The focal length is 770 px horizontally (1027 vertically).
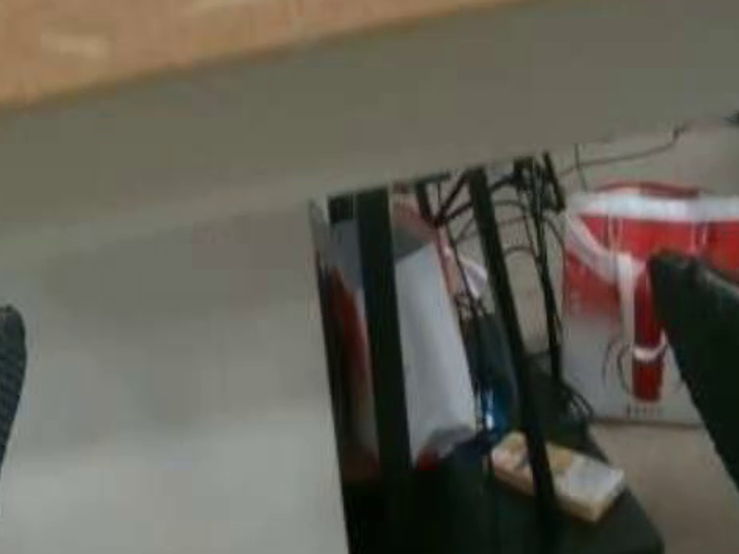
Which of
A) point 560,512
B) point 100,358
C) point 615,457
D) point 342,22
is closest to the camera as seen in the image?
point 342,22

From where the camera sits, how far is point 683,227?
1.369 m

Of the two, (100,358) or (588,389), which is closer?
(100,358)

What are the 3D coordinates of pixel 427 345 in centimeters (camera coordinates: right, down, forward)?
(8.2, 7.5, 113.2)

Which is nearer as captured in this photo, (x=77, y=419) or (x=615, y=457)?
(x=77, y=419)

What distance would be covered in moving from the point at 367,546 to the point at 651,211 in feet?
2.215

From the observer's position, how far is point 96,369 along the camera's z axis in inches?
32.25

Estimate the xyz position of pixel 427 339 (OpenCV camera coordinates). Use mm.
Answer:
(82, 68, 1131)

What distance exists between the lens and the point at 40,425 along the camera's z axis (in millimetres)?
822

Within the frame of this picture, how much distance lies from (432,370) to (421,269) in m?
0.111

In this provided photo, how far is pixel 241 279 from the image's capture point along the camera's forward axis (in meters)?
0.826

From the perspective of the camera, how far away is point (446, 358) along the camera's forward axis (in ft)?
3.785

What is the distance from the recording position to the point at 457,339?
3.854 feet

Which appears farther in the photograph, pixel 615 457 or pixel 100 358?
pixel 615 457

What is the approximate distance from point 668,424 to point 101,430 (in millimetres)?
1036

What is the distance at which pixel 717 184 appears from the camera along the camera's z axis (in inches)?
97.50

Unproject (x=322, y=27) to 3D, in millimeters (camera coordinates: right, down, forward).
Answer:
(-8, -33, 136)

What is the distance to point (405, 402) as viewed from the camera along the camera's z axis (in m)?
1.043

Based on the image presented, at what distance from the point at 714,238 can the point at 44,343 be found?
1.075 metres

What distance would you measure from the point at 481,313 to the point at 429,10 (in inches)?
58.42

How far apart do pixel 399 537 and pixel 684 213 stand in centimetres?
67.1

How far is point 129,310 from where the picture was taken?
2.658ft

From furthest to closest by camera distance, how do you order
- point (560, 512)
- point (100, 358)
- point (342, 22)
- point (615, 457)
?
1. point (615, 457)
2. point (560, 512)
3. point (100, 358)
4. point (342, 22)
